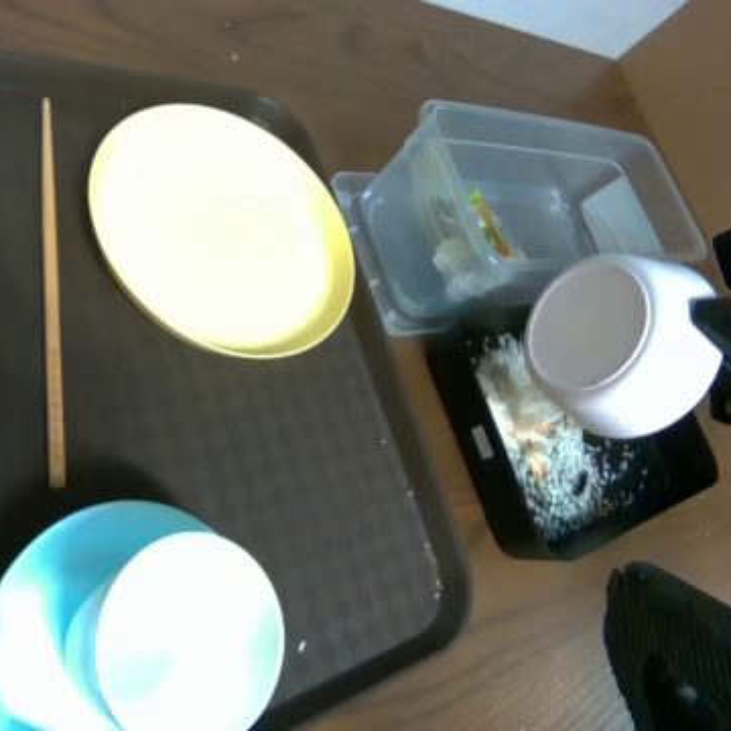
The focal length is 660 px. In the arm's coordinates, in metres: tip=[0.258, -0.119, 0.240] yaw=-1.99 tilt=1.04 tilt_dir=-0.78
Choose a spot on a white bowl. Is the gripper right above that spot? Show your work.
White bowl: pixel (622, 358)
Spot straight below the gripper: (17, 667)
Error right in the picture ≈ 0.273 m
Error up in the picture ≈ 0.164 m
Picture right, in the arm's axes = (cos(yaw), sin(yaw)) = (cos(-1.99), sin(-1.99)) = (-0.407, -0.913)
Picture up, in the arm's axes = (-sin(yaw), cos(yaw)) = (0.913, -0.407)
Move = error right · picture right + error up · picture up = 0.273 · (-0.407, -0.913) + 0.164 · (0.913, -0.407) = (0.039, -0.316) m
Target = tip + move = (0.258, -0.119) + (0.039, -0.316) = (0.297, -0.435) m
Length of the move = √(0.039² + (-0.316)²) = 0.318 m
Lined up (within 0.02 m)? 0.318 ≥ 0.02, so no
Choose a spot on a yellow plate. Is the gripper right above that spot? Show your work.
Yellow plate: pixel (216, 214)
Spot straight below the gripper: (17, 667)
Error right in the picture ≈ 0.078 m
Error up in the picture ≈ 0.280 m
Picture right, in the arm's axes = (cos(yaw), sin(yaw)) = (cos(-1.99), sin(-1.99)) = (-0.407, -0.913)
Picture up, in the arm's axes = (-sin(yaw), cos(yaw)) = (0.913, -0.407)
Move = error right · picture right + error up · picture up = 0.078 · (-0.407, -0.913) + 0.280 · (0.913, -0.407) = (0.224, -0.185) m
Target = tip + move = (0.258, -0.119) + (0.224, -0.185) = (0.482, -0.304) m
Length of the move = √(0.224² + (-0.185)²) = 0.291 m
Lined up (within 0.02 m)? 0.291 ≥ 0.02, so no
